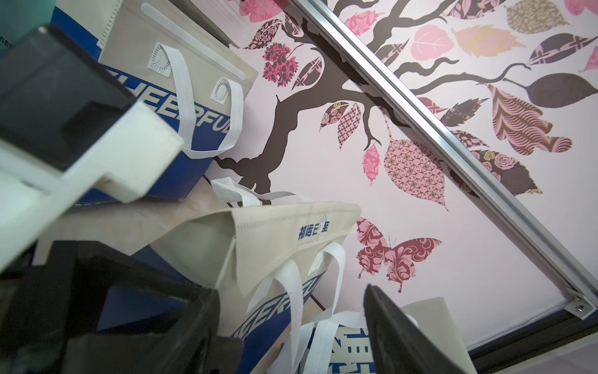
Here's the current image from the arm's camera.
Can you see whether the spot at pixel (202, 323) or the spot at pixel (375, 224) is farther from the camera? Of the spot at pixel (202, 323) and the spot at pixel (375, 224), the more distant from the viewpoint is the spot at pixel (375, 224).
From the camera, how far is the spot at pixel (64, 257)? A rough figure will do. From the lens, the spot at pixel (64, 257) is about 98 millimetres away.
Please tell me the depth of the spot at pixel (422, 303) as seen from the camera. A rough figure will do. The spot at pixel (422, 303) is at a depth of 274 millimetres.
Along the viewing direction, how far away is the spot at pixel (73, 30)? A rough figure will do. From where the picture was taken, the spot at pixel (73, 30) is about 216 millimetres away.
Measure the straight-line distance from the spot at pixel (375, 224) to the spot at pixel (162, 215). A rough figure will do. The actual distance between the spot at pixel (375, 224) and the spot at pixel (162, 215) is close to 434 millimetres.
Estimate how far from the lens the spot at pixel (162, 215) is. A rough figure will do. The camera depth at the spot at pixel (162, 215) is 368 millimetres.
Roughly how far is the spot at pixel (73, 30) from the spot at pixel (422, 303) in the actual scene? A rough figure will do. Going straight from the spot at pixel (73, 30) to the spot at pixel (422, 303) covers 497 millimetres.
